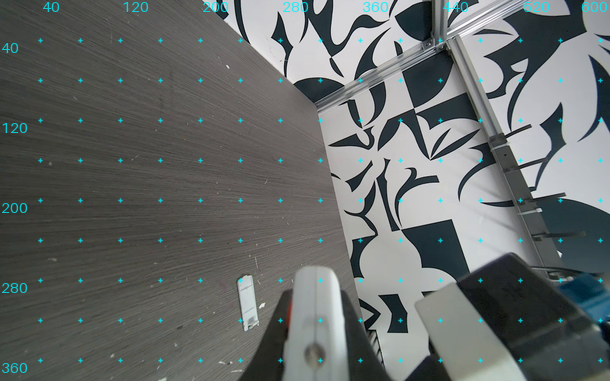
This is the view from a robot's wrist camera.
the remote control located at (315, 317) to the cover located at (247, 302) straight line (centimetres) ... 26.4
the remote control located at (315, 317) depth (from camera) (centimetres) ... 6.8
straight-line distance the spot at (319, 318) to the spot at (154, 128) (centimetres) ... 27.8
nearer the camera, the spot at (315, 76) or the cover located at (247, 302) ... cover located at (247, 302)
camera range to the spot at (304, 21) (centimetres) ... 51.1
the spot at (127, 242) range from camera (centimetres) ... 19.9
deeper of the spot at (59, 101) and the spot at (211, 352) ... spot at (211, 352)
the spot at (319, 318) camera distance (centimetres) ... 6.8
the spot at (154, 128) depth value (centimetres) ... 24.8
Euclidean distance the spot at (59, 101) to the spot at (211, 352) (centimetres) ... 26.9
